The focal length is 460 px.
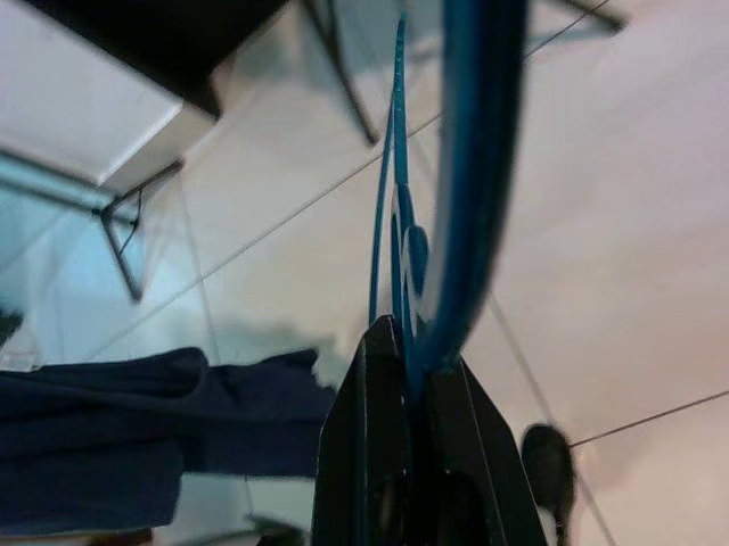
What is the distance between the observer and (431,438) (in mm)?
67

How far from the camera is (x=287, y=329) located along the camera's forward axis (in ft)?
2.689

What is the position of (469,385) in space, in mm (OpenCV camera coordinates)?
(18, 20, 75)

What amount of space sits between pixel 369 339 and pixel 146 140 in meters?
1.182

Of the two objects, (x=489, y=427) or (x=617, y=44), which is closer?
(x=489, y=427)

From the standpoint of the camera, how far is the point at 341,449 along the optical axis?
0.067 meters

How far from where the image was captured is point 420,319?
6.7 centimetres

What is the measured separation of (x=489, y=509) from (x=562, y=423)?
1.936ft

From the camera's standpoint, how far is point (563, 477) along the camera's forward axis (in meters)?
0.562

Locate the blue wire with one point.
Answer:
(469, 193)

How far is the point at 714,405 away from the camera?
0.504m

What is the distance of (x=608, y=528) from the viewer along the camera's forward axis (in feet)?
1.744

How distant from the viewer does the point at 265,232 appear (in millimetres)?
929

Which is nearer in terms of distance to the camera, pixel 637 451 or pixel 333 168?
pixel 637 451

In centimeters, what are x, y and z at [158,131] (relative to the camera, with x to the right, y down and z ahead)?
(-48.2, -31.0, 108.4)

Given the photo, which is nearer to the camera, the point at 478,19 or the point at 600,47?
the point at 478,19

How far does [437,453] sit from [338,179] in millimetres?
804

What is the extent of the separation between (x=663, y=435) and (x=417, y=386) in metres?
0.589
